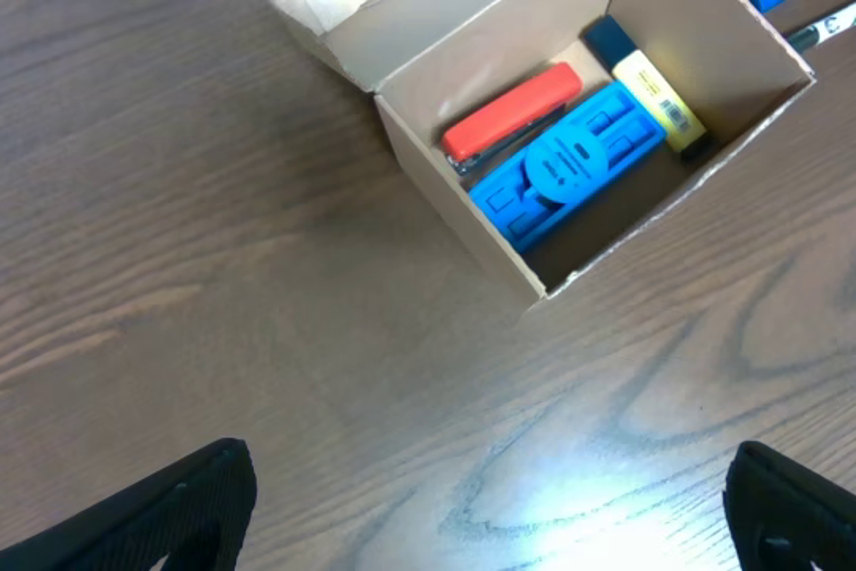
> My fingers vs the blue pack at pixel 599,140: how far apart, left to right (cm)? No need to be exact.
8 to the right
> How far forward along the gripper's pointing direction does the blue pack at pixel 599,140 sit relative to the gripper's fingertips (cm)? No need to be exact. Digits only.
28
